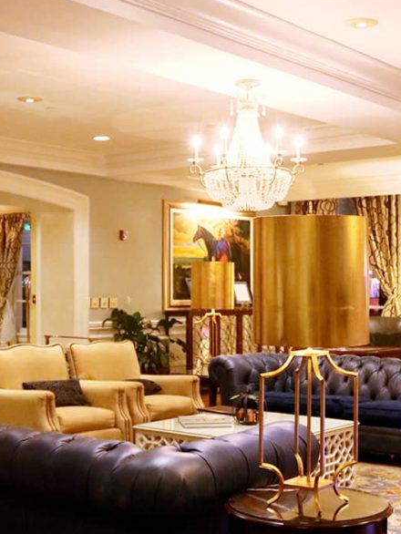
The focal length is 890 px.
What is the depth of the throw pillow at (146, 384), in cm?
739.8
